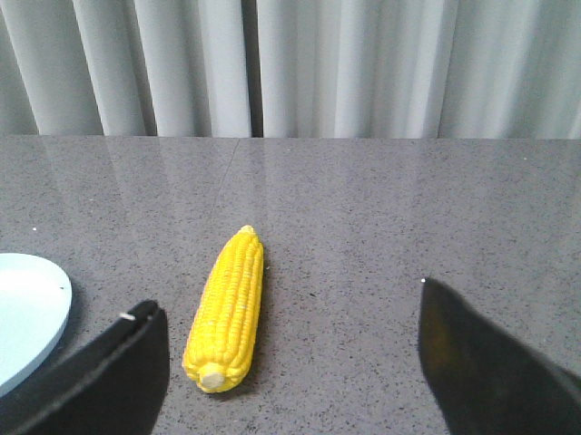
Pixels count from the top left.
The side-to-side move that centers the gripper on the plate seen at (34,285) is 0.239 m left.
From the lens, the plate is about 0.418 m away.
